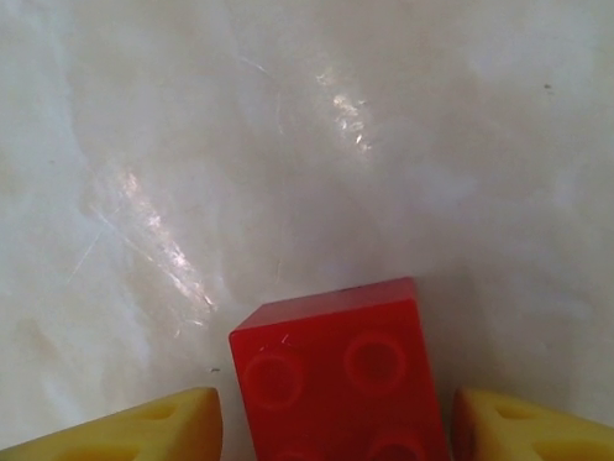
Is the separation between the point at (445, 19) and the camera under 20 cm? Write 1 for yes and 0 for no. 1
Work out how far the point at (111, 342) is from the camera's viewpoint. Answer in a sentence. The camera is 10.6 cm from the point at (111, 342).
Find the distance between the point at (346, 455) and the point at (200, 125). Tell me briefly. roughly 6.7 cm
I want to know how far the point at (346, 455) is from the camera. Tell me briefly. 7.8 cm from the camera.
What's the z-distance of the point at (420, 218) from the camera? Tell me briefly. 9.2 cm or so.
What's the camera's distance to the point at (408, 292)? Tell me briefly. Close to 8.0 cm.
